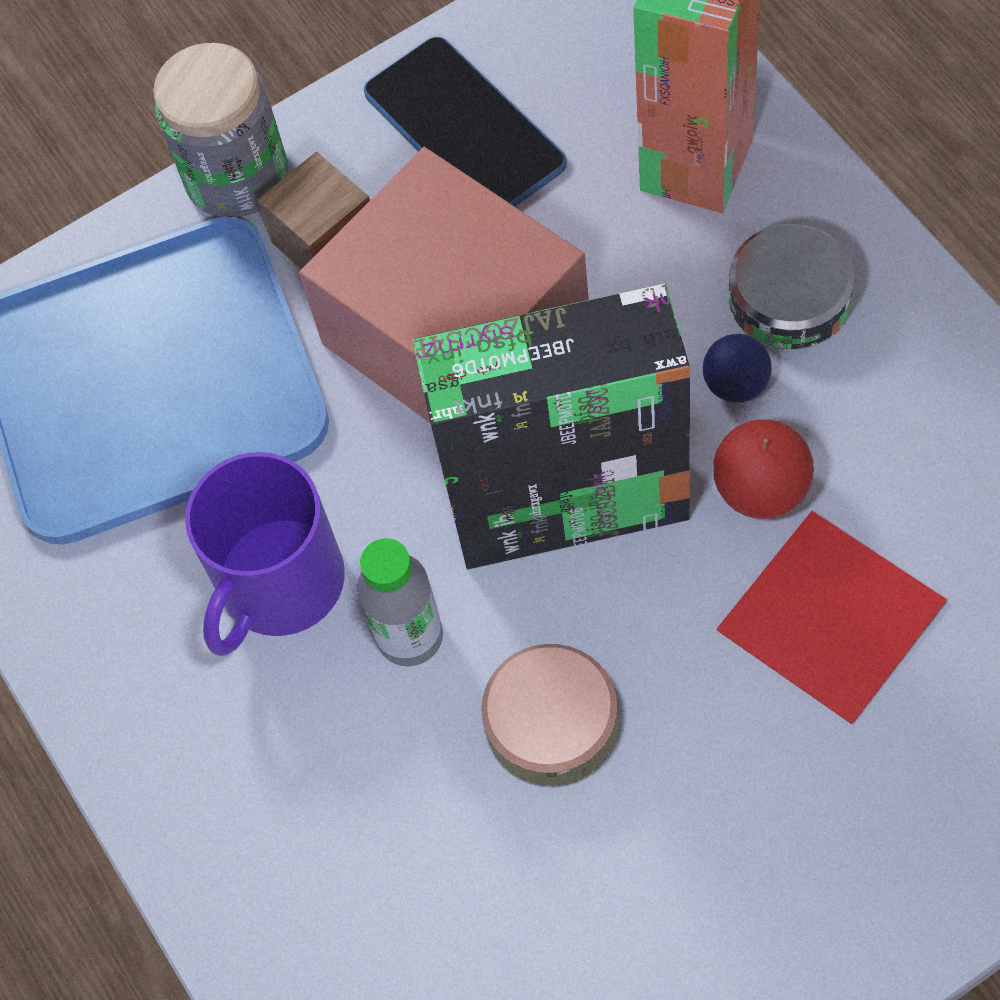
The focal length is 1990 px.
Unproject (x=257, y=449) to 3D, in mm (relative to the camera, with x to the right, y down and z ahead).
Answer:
(-167, -35, 1373)

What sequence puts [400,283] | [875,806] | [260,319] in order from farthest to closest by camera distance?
[260,319], [400,283], [875,806]

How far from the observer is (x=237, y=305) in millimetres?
1425

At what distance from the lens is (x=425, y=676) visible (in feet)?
4.243

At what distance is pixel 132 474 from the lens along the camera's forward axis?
137.3cm

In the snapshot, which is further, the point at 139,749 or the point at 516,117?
the point at 516,117

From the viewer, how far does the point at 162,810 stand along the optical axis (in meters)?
1.269

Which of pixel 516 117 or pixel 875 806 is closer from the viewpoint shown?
pixel 875 806

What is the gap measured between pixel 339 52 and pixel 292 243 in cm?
132.4

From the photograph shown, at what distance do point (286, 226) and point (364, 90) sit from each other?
0.535 ft

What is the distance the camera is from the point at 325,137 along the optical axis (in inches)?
58.51

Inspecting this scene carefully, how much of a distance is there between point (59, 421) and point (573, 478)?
392 millimetres

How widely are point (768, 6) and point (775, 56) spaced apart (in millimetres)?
83

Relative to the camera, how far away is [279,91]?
264.3cm

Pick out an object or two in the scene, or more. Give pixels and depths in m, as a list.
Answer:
- mug (258,534): 1.343 m
- can (550,714): 1.238 m

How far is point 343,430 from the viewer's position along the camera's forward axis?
1.377 metres

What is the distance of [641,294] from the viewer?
116.2 cm

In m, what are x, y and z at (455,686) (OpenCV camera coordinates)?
(-0.029, 0.121, 1.289)
